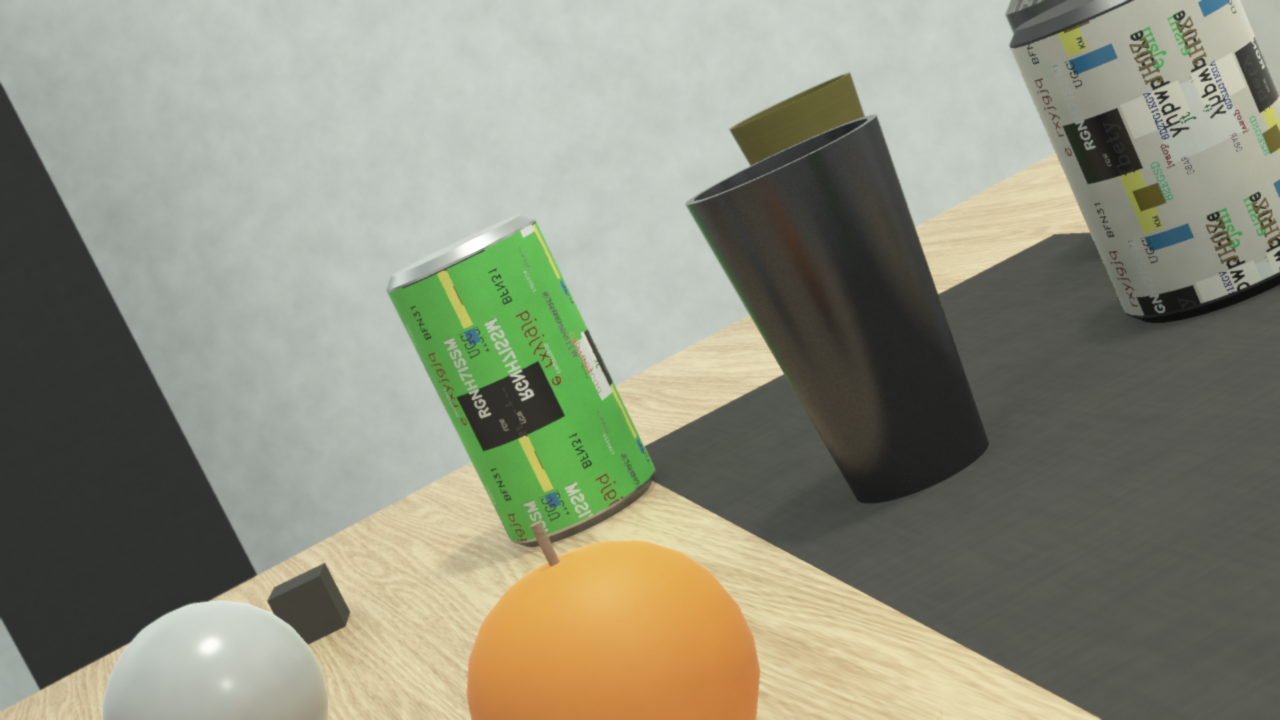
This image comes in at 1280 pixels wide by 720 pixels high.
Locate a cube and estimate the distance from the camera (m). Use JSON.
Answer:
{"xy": [310, 604], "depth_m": 0.735}

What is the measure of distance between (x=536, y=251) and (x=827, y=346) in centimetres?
19.5

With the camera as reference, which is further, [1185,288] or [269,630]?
[1185,288]

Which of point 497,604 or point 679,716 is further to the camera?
point 497,604

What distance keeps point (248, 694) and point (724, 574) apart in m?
0.149

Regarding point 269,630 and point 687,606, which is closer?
point 687,606

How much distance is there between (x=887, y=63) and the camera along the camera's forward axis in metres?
3.023

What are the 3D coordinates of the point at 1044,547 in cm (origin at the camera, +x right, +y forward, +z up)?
(10.2, 45.1, -4.7)

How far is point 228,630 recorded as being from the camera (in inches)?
20.53

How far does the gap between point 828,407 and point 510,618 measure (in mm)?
187

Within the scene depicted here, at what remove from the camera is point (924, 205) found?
306.4 cm

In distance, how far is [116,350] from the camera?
113.64 inches

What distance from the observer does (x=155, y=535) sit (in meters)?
2.906

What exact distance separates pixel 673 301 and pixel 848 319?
2.614 metres

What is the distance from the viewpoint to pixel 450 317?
2.260ft

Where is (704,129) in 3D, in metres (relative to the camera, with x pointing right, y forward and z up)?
(0.111, 3.078, 0.398)

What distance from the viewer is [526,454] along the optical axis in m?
0.696

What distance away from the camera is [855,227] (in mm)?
528
